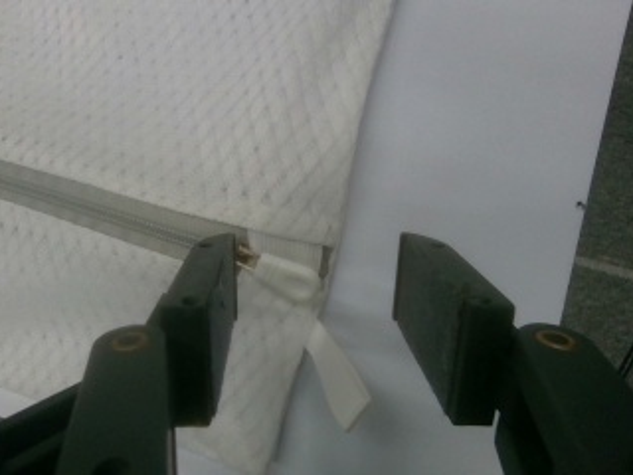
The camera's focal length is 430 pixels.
distance camera to the white strap at pixel (339,380) (cm): 14.6
line length pixel (84,262) to the white strap at pixel (339,380) (cm): 10.8
pixel (210,442)/pixel (453,361) closer to camera: pixel (453,361)
depth to pixel (111,99) (cm): 17.2
depth of pixel (432,190) (cm): 15.6
range to pixel (84,262) (cm): 16.2
